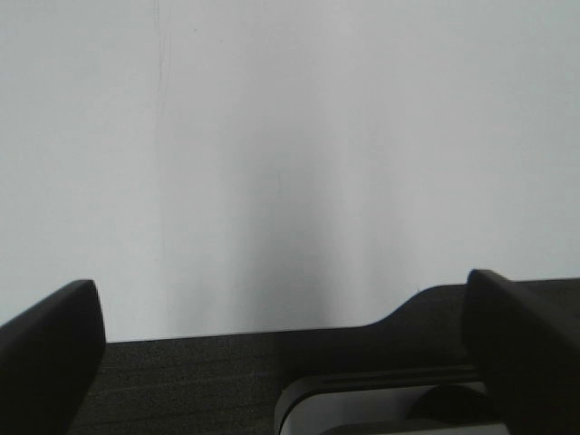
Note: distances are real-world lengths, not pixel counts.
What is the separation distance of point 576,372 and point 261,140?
26.7 cm

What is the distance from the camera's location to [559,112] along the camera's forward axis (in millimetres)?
353

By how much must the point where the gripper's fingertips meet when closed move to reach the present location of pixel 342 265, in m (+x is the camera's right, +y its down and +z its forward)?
(0.038, 0.016, 0.193)

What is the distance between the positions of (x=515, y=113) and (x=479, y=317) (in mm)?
285

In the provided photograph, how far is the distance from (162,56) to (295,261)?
180 millimetres

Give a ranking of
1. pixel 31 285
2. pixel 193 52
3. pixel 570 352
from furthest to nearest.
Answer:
pixel 193 52 → pixel 31 285 → pixel 570 352

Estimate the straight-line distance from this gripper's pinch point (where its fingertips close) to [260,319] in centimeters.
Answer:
18.9

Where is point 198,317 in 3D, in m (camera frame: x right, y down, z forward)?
(-0.060, 0.080, 0.299)

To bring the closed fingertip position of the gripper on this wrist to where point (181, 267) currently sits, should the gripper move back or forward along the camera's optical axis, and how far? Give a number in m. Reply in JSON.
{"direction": "forward", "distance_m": 0.183}

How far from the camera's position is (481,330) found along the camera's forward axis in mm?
113

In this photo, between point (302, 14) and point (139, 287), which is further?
point (302, 14)

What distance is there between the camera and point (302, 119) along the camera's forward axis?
33.3 centimetres

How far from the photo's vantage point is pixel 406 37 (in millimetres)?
354

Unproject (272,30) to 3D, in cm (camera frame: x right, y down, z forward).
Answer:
(-1.2, -12.9, 34.5)

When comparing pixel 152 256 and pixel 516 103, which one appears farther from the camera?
pixel 516 103

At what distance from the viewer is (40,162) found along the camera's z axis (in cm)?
31.0

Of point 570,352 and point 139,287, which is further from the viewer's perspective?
point 139,287

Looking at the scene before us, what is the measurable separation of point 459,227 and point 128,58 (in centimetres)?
27.2

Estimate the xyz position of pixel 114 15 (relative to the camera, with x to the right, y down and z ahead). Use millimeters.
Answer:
(-129, -135, 335)

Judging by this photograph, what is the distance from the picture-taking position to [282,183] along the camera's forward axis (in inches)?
12.68

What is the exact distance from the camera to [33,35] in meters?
0.326

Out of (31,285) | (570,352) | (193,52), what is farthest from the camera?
(193,52)

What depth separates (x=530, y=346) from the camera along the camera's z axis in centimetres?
9.4

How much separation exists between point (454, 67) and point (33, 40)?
1.034 ft

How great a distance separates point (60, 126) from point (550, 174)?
361 millimetres

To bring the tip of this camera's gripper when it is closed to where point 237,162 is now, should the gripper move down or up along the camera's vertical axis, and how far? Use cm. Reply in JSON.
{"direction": "up", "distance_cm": 5.7}

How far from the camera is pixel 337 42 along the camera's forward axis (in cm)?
34.8
